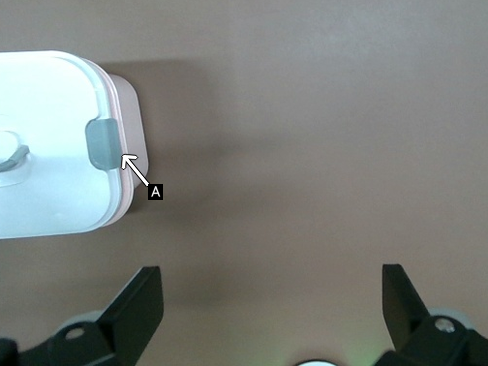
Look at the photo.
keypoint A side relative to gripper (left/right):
left
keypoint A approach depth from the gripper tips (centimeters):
35.8
